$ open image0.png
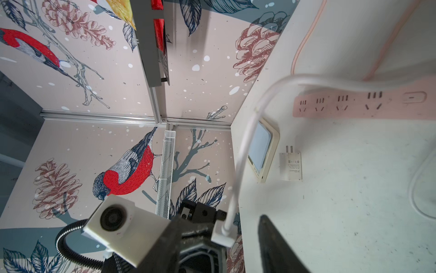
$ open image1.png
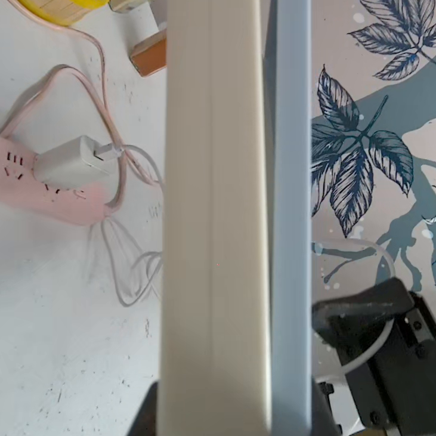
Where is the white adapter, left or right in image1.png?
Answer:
Left.
